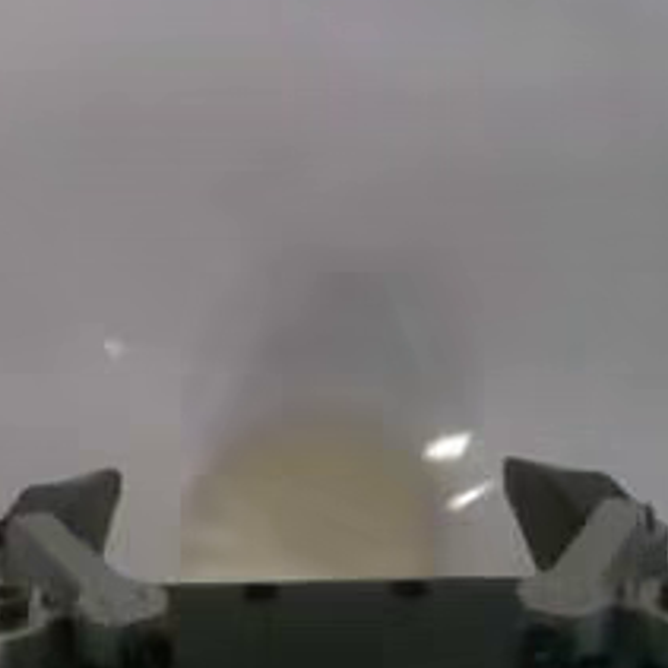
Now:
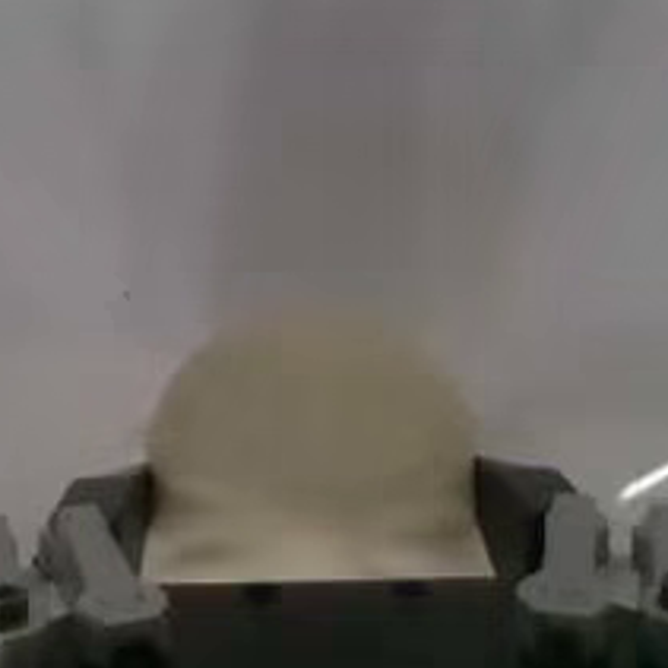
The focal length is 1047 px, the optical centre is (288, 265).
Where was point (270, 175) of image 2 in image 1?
[301, 310]
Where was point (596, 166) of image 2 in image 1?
[566, 318]
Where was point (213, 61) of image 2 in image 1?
[262, 218]
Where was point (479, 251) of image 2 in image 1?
[466, 381]
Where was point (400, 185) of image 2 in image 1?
[405, 324]
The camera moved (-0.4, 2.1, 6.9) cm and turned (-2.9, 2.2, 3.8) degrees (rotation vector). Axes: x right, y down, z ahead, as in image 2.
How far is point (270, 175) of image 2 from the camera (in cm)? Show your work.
In image 1: (301, 310)
Lens distortion: small
Without the rotation = (301, 310) rotated by (2.9, -2.2, -3.8) degrees = (262, 257)
Parallax in y = 257 - 175 = 82 px
Pixels from centre = 257 - 265 = -8 px
Depth = (focal length * move down - pixels from centre * move ahead) / parallax = (1047 * 2.1 - (-8) * 6.9) / 82 = (2198.7 - (-55.2)) / 82 = 2253.9 / 82 = 27.5 cm
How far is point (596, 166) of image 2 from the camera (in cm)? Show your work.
In image 1: (566, 318)
Lens distortion: small
Without the rotation = (566, 318) rotated by (2.9, -2.2, -3.8) degrees = (524, 248)
Parallax in y = 248 - 166 = 82 px
Pixels from centre = 248 - 265 = -17 px
Depth = (focal length * move down - pixels from centre * move ahead) / parallax = (1047 * 2.1 - (-17) * 6.9) / 82 = (2198.7 - (-117.3)) / 82 = 2316 / 82 = 28.2 cm
